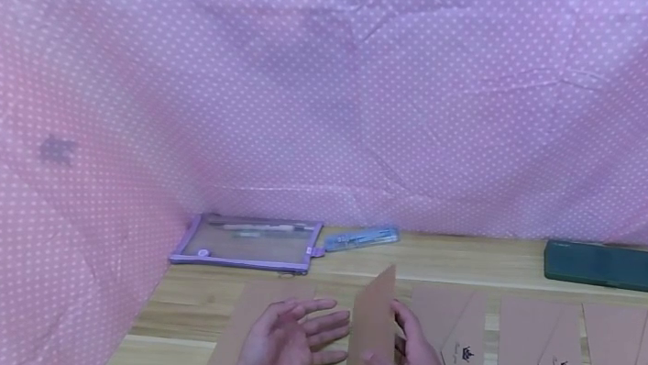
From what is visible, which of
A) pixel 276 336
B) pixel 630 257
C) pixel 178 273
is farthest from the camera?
pixel 178 273

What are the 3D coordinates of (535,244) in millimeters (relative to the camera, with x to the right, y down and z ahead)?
(348, 112, 647)

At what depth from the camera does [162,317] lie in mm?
653

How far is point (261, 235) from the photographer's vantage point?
0.744 m

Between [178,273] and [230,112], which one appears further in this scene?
[178,273]

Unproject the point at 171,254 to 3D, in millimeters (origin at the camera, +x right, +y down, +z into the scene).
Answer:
(-239, 130, 738)

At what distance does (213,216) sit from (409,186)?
365 mm

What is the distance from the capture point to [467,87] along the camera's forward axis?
53.4cm

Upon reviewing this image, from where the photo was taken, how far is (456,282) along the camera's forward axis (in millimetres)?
603

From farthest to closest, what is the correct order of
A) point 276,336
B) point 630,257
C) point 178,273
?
point 178,273 → point 630,257 → point 276,336

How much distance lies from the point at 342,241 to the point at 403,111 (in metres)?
0.257

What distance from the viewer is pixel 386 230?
0.705 metres

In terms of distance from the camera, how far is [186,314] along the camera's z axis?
646 millimetres

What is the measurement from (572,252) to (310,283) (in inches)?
16.03

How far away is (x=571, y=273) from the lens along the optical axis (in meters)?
0.564

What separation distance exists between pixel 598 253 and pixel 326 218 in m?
0.442

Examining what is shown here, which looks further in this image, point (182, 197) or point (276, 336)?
point (182, 197)

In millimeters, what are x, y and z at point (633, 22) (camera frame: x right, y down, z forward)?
(302, -179, 388)

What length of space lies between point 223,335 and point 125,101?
36.6 centimetres

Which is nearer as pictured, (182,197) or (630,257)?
(630,257)

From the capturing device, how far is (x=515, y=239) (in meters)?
0.664

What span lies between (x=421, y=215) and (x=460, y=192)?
90mm

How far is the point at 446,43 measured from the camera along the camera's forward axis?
20.36 inches
